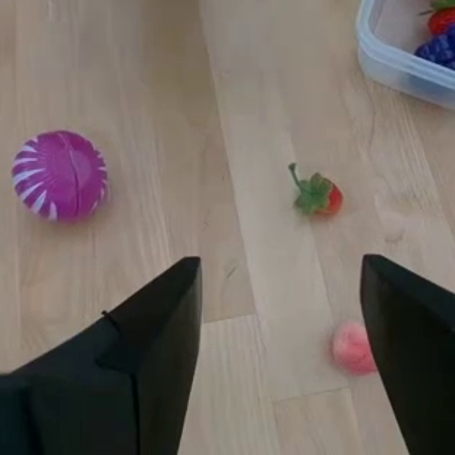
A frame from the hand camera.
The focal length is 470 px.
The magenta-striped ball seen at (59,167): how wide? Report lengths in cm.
5 cm
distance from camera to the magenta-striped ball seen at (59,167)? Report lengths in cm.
27 cm
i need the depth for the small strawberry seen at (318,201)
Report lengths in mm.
306 mm
